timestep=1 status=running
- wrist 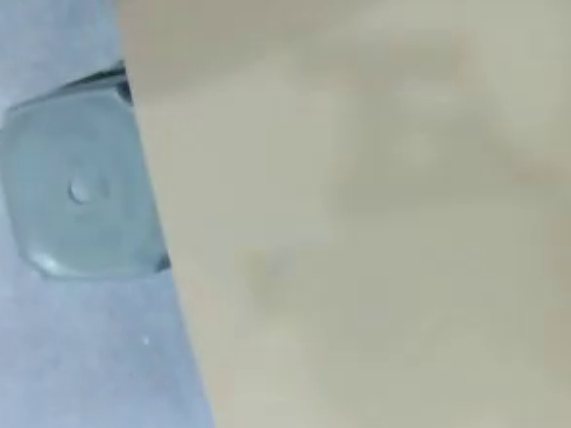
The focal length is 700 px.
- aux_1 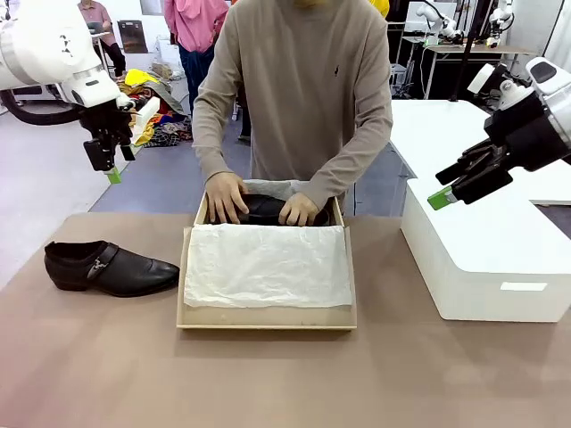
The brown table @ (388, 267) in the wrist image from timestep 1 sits 35.7 centimetres from the camera.
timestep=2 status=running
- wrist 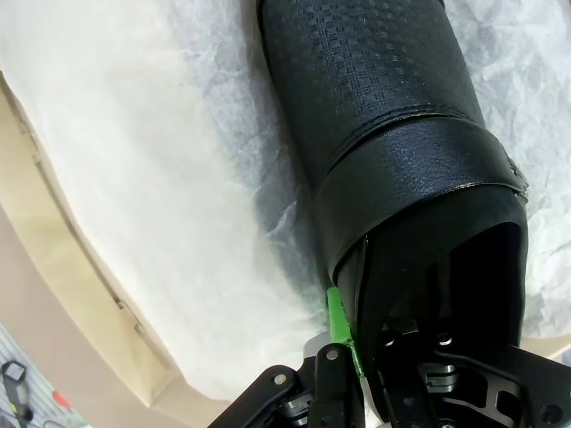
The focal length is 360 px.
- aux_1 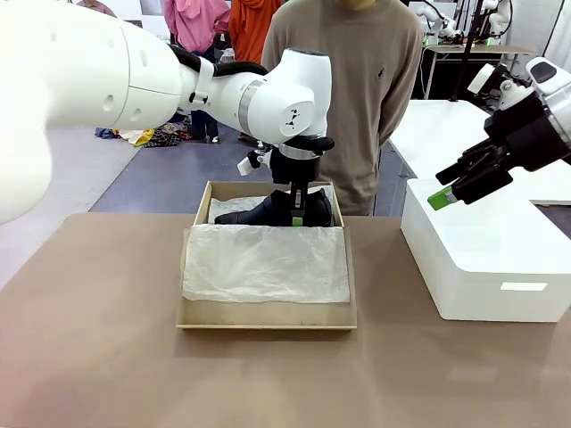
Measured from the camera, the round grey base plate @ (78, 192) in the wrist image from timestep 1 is 95.2 centimetres away.
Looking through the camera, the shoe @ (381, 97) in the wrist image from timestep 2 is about 9.5 centimetres away.
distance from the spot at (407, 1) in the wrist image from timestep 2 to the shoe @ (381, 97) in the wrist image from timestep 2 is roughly 3.9 centimetres
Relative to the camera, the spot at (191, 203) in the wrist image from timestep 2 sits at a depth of 15.2 centimetres.
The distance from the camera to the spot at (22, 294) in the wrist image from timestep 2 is 31.2 centimetres.
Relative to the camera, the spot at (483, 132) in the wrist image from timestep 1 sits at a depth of 33.0 centimetres.
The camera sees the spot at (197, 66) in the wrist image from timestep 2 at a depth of 11.6 centimetres.
